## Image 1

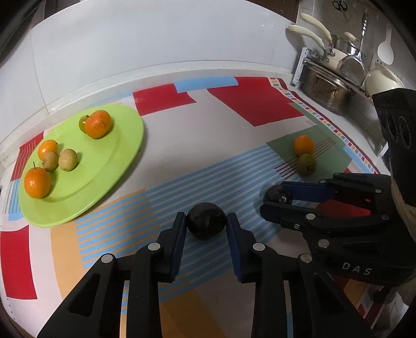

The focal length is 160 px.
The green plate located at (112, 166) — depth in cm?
14.6
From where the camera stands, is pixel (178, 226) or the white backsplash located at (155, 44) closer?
pixel (178, 226)
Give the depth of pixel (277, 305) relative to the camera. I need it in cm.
3.9
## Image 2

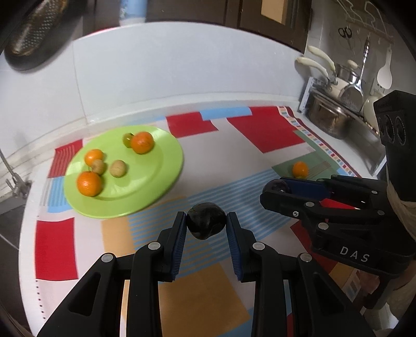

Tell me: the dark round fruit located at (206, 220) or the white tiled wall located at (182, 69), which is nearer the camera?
dark round fruit
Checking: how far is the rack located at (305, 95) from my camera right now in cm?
46.0
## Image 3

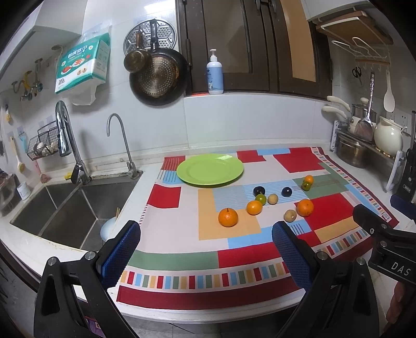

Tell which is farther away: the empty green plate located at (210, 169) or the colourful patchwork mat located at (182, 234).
empty green plate
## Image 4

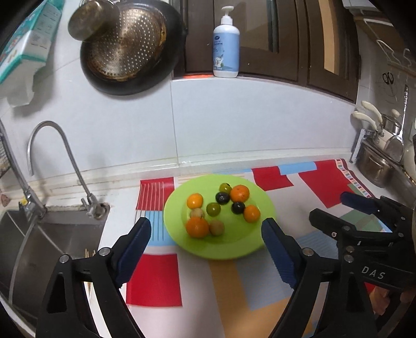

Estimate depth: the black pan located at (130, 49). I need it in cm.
18.7
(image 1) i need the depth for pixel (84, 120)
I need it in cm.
17.5
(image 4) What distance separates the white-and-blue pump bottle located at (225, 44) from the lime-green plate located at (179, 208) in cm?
35.7
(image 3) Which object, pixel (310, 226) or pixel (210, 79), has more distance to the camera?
pixel (210, 79)
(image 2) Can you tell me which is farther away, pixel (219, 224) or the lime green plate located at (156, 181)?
lime green plate located at (156, 181)
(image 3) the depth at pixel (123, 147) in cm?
61.2
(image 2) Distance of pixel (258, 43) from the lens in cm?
29.7
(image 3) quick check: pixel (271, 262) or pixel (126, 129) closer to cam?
pixel (271, 262)
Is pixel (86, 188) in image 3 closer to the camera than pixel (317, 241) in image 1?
No.
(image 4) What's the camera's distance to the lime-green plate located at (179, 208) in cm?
30.9
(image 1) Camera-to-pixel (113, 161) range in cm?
15.3
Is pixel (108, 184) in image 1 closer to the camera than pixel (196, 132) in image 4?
Yes.
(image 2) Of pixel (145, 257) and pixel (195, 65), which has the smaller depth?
pixel (145, 257)
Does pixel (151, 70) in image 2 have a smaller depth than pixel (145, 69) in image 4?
No.
